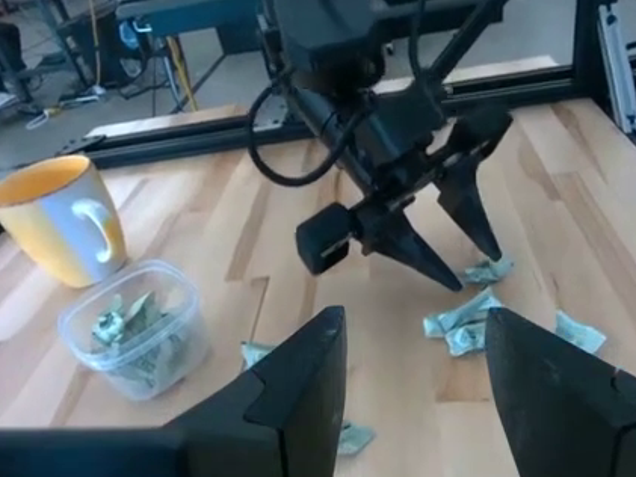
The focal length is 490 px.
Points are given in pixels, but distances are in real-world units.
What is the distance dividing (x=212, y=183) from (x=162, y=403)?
319mm

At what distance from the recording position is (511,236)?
15.59 inches

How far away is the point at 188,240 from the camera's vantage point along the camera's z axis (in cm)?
51.0

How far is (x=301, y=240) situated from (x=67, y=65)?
4.393 m

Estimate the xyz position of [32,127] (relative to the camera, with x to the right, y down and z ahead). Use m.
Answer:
(-2.067, -0.809, 3.806)

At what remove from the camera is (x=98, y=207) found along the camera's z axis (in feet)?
1.423

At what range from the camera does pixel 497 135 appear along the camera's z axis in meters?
0.356

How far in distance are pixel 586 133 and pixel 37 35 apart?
4536 mm

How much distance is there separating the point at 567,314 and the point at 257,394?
1.009 feet

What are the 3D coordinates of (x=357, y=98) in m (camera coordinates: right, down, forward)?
(0.028, -0.098, 0.344)

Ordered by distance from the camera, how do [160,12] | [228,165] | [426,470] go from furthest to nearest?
[160,12] > [228,165] > [426,470]

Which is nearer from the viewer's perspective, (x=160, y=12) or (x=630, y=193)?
(x=630, y=193)

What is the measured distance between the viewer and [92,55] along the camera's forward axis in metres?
3.808

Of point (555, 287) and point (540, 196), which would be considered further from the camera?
point (540, 196)

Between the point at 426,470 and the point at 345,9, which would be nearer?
the point at 426,470

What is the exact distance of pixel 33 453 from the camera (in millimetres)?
38

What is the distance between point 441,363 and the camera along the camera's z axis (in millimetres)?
311

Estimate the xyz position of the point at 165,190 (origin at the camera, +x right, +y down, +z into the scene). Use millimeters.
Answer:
(-182, -57, 614)

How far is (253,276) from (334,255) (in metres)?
0.108

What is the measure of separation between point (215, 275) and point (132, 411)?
13.9 centimetres

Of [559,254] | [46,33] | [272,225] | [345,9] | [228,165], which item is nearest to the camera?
[345,9]

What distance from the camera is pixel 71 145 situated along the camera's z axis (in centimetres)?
77.4

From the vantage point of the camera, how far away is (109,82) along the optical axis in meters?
3.920
